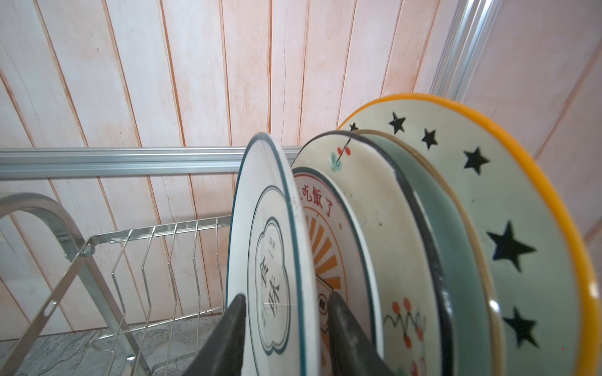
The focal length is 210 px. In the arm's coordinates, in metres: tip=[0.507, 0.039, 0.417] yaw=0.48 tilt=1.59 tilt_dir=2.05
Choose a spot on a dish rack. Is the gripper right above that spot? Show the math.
Dish rack: at (36, 204)
Spot straight below the gripper: (283, 304)
Error right in the image ≈ -0.195 m
Error up in the image ≈ 0.082 m
Image right, in the arm's axes = (cos(yaw), sin(yaw)) = (cos(0.48), sin(0.48)) = (0.887, 0.462)
Image up, in the arm's axes = (-sin(yaw), cos(yaw)) = (-0.462, 0.887)
Move = error right * image right + error up * image up = -0.195 * (0.887, 0.462) + 0.082 * (-0.462, 0.887) = (-0.211, -0.017) m
New position = tip + move = (0.507, 0.039) + (-0.211, -0.017) = (0.296, 0.022) m
Distance to move = sqrt((-0.211)^2 + (-0.017)^2) = 0.212 m
Lined up (within 0.02 m)? 0.212 >= 0.02, so no
